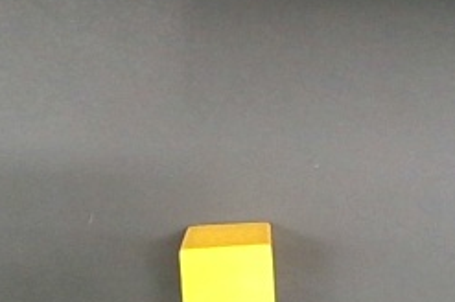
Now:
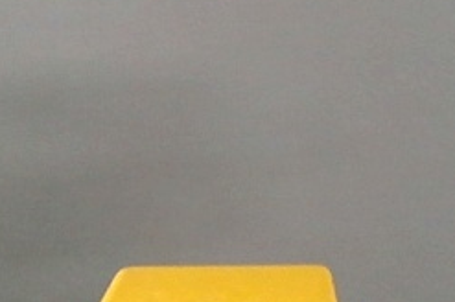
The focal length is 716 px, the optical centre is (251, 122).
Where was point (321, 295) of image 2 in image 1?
moved
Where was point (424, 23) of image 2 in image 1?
[34, 203]
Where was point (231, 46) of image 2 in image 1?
out of view
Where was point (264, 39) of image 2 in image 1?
out of view
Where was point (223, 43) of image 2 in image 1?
out of view
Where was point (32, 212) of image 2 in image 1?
out of view
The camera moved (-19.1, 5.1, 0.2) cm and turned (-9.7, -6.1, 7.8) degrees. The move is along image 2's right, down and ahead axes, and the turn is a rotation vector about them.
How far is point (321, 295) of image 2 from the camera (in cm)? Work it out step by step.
Match in image 1: it moved, so can't triangulate
Depth ≈ 15.1 cm
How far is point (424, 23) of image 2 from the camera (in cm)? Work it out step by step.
Match in image 1: (34, 203)
Lens distortion: small
With the camera's turn undone = (34, 203) rotated by (9.7, 6.1, -7.8) degrees = (121, 104)
Parallax in x = 121 − 424 = -303 px
Pixels from centre = 121 − 251 = -130 px
Depth = (focal length × move right − pixels from centre × move ahead) / parallax = (716 × (-19.1) − (-130) × 0.2) / (-303) = (-13675.6 − (-26)) / (-303) = -13649.6 / (-303) = 45.0 cm
